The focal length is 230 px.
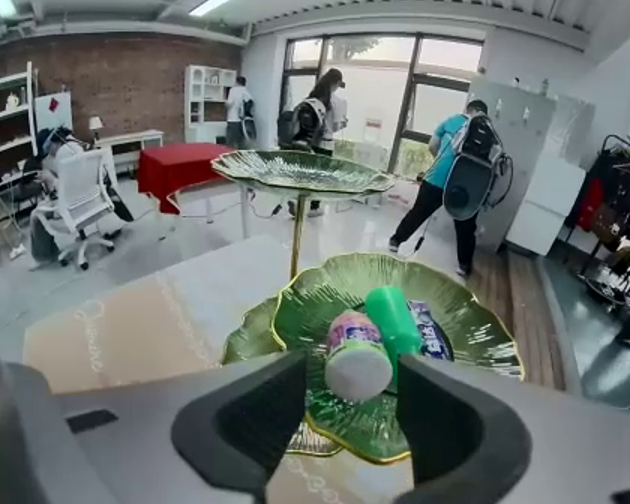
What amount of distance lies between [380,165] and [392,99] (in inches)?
41.09

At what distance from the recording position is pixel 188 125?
12.796 feet

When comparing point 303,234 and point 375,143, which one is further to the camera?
point 375,143

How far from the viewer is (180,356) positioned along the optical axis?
0.311m

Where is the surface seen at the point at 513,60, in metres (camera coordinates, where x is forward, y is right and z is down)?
(1.418, 2.073, -2.135)

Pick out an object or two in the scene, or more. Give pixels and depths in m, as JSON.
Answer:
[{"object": "stand", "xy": [297, 230], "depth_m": 0.253}]

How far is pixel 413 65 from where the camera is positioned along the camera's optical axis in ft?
8.013

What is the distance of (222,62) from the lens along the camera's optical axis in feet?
12.429

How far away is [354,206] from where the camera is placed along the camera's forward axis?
3.084 meters

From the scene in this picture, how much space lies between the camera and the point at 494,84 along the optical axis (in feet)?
5.014

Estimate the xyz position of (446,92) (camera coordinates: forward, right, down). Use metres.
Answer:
(2.362, 1.713, -2.210)

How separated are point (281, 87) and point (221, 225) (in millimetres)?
3482

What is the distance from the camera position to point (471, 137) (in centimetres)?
130.6

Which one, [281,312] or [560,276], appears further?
[560,276]

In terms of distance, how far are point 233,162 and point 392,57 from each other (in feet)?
12.702

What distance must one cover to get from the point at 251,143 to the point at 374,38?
311.4cm

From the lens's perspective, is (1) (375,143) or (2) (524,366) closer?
(2) (524,366)

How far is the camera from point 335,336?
0.137 m
